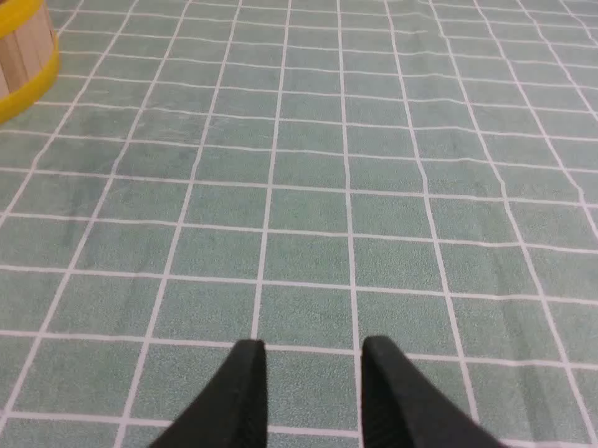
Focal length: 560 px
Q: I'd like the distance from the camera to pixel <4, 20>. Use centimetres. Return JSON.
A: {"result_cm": 36.2}
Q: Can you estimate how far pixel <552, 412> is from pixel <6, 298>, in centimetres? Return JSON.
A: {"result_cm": 25.7}
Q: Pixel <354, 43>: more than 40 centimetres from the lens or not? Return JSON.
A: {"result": true}
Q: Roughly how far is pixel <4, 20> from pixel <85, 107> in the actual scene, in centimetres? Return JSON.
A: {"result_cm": 7.4}
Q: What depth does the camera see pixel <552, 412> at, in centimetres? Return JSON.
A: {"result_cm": 24.6}
